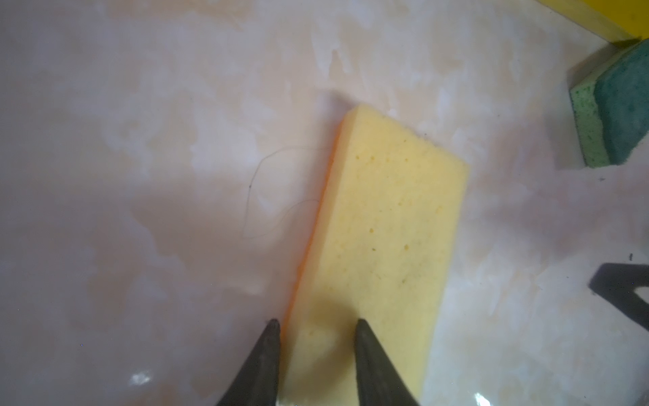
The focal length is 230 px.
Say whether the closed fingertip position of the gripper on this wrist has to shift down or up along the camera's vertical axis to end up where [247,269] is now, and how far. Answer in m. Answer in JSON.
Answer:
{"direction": "up", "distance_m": 0.024}

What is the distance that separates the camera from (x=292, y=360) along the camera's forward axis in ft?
0.281

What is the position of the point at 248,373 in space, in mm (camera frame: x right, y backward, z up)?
(-20, -67, -47)

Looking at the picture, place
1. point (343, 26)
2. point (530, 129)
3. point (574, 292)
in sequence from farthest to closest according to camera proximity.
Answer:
point (574, 292) > point (530, 129) > point (343, 26)

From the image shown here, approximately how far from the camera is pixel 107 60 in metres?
0.080

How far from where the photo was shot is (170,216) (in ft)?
0.287

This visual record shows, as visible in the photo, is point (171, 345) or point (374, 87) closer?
point (171, 345)

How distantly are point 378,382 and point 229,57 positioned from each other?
0.395 feet

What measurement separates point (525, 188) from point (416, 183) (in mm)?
130

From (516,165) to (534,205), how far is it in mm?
36

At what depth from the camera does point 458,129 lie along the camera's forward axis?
144 millimetres

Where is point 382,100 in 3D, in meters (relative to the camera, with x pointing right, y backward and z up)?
(0.036, -0.123, 0.052)

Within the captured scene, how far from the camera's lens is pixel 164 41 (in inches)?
3.39

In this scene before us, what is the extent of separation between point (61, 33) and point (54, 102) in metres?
0.022

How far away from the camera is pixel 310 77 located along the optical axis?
0.353 feet

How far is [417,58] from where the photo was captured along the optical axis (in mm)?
131

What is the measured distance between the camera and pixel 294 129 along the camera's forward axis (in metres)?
0.105

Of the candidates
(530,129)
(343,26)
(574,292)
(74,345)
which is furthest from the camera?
(574,292)

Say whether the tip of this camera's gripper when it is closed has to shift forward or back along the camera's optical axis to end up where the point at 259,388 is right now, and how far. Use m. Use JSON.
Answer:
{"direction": "back", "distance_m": 0.031}

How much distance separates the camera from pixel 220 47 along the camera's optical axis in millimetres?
93

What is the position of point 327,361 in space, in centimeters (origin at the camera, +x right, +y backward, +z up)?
(0.4, -9.0, -5.9)

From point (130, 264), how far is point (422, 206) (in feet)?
0.397

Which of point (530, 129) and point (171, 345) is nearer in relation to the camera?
point (171, 345)

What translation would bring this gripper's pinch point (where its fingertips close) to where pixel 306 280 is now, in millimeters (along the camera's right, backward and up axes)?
(-3, 0, 21)

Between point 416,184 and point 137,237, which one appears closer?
point 137,237

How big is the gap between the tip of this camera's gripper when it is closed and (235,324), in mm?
34

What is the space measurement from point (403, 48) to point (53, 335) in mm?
191
